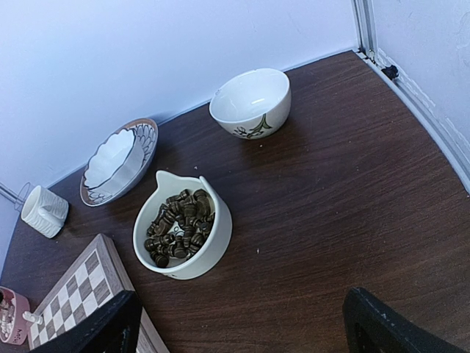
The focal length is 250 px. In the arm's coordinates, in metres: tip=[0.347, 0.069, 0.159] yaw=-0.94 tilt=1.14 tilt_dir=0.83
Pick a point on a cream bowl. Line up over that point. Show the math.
Cream bowl: at (213, 250)
Going straight down, the gripper lands at: (306, 325)
Error right in the picture ≈ -0.087 m
Error up in the picture ≈ 0.086 m
Picture right, in the arm's axes = (cos(yaw), sin(yaw)) = (cos(-0.94), sin(-0.94)) = (0.590, -0.808)
Picture up, in the arm's axes = (-sin(yaw), cos(yaw)) = (0.808, 0.590)
Move = error right * picture right + error up * picture up = -0.087 * (0.590, -0.808) + 0.086 * (0.808, 0.590) = (0.018, 0.121) m
Goal = tip + move = (0.347, 0.069) + (0.018, 0.121) = (0.365, 0.190) m
Distance to move = sqrt(0.018^2 + 0.121^2) = 0.122 m
Already lined up (within 0.02 m)? 0.122 >= 0.02, so no
